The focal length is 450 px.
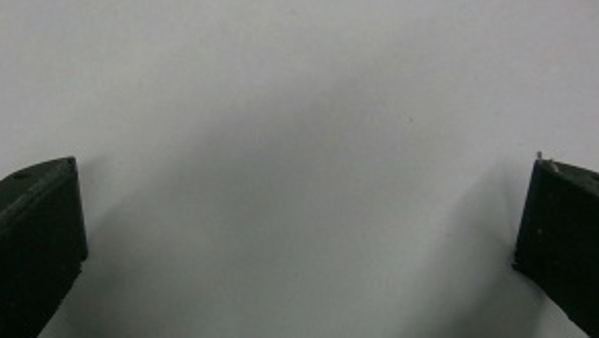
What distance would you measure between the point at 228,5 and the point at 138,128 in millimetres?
47

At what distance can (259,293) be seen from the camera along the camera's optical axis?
0.336 feet

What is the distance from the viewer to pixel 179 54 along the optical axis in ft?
0.407

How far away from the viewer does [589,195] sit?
7.9cm

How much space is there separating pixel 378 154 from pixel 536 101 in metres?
0.048

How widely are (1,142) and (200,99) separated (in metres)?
0.054

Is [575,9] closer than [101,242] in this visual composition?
No

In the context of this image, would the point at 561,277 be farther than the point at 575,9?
No

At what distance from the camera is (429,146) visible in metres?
0.120

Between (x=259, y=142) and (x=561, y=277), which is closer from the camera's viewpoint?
(x=561, y=277)

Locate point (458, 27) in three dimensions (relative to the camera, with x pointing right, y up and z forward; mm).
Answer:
(47, 42, 134)

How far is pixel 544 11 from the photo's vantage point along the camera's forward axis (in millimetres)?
138

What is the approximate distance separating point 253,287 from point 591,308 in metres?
0.064

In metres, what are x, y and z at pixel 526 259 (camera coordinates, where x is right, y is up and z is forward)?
(0.045, -0.018, 0.093)

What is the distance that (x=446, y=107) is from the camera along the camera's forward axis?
0.407 feet

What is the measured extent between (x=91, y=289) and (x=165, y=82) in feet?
0.195

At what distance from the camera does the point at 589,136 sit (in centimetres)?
12.3

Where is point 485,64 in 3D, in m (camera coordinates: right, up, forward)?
(0.053, 0.030, 0.130)

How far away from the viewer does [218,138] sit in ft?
0.380

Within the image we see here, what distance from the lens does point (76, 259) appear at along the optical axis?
83 mm

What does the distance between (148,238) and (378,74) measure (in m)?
0.076
